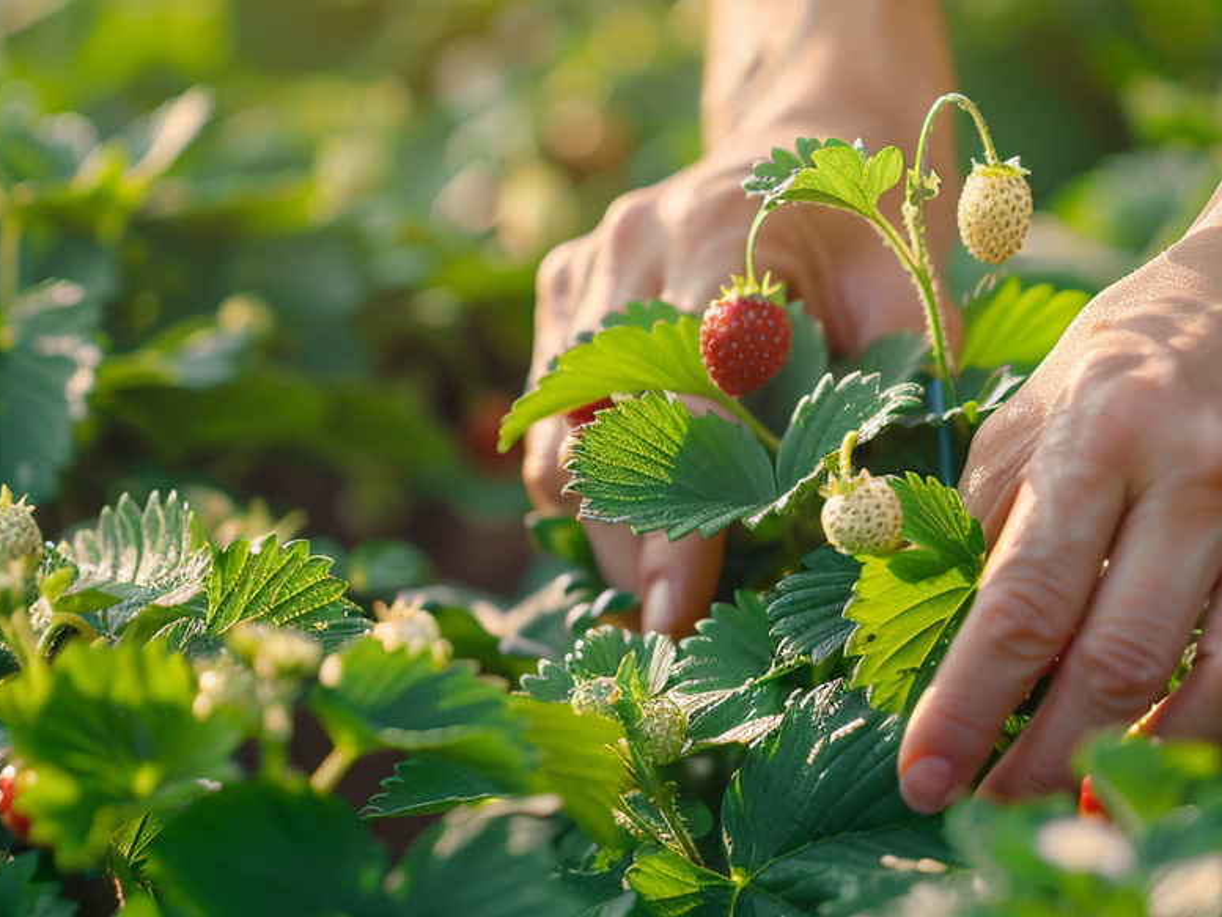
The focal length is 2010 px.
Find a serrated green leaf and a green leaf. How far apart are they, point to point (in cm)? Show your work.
Serrated green leaf: pixel (914, 593), depth ≈ 39.2 cm
Green leaf: pixel (788, 850), depth ≈ 40.0 cm
Gap across the image ≈ 5.7 cm
Depth gap = 40.0 - 39.2 = 0.8 cm
Total distance = √(gap across the image² + depth gap²) = √(5.7² + 0.8²) = 5.8 cm
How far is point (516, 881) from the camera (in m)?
0.342
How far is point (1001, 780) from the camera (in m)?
0.377
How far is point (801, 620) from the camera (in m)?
0.408
